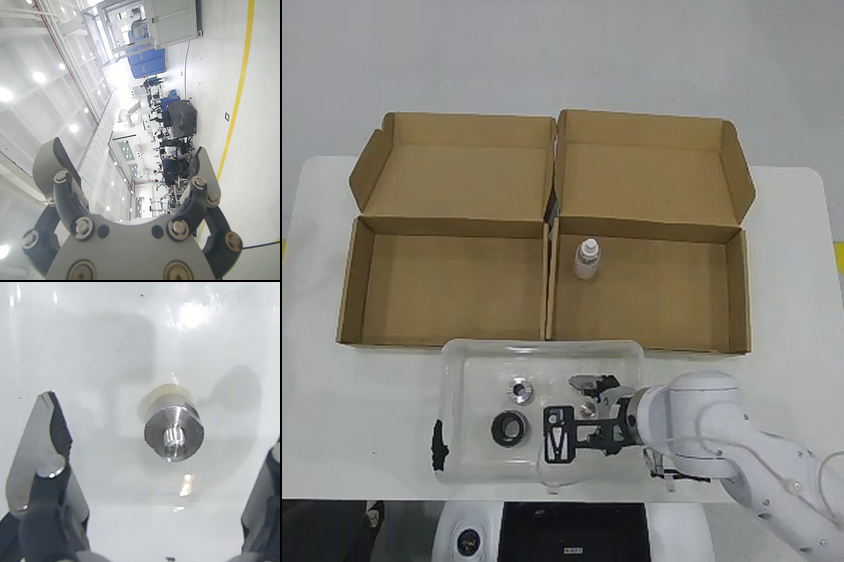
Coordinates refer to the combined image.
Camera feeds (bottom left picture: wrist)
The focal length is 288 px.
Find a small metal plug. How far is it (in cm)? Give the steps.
Location: (173, 436)
Edges: (151, 447), (194, 408)
Size in pixels = √((194 - 151)² + (447 - 408)²) = 58 px
Real size ≈ 2.4 cm
Distance from the camera = focal length · real size / size in pixels = 288 · 2.4 / 58 = 11.9 cm
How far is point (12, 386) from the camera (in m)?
0.155
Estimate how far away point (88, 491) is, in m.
0.174
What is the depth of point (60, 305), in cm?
14.9
